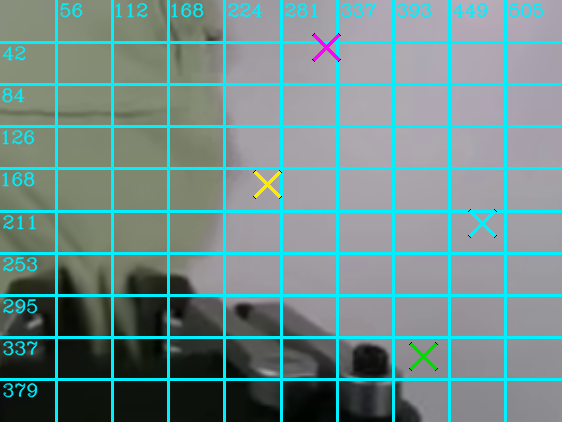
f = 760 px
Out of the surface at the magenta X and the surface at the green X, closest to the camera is the surface at the green X.
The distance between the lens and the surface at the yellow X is 309 mm.
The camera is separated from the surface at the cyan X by 321 mm.
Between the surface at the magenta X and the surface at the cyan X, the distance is 150 mm.
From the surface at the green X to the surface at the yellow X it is 93 mm.
